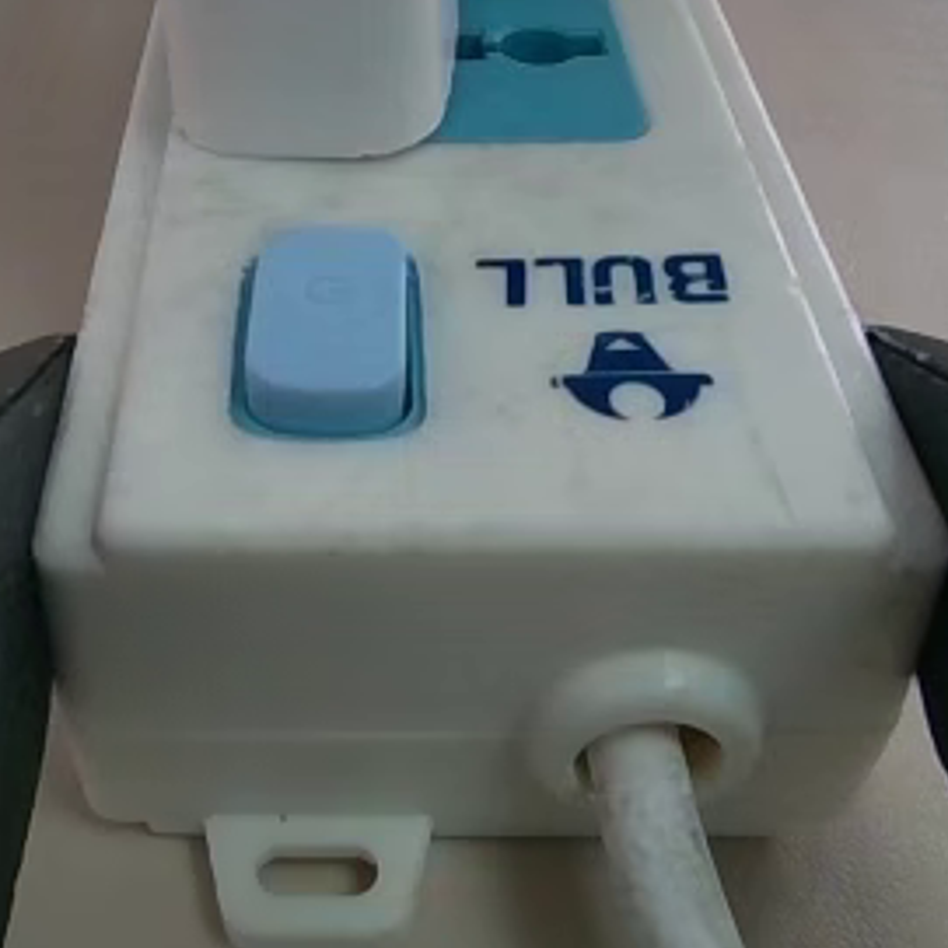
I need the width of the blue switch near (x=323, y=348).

roughly 1.2 cm

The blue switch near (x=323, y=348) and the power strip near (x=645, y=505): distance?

Best guess: 2.3 cm.

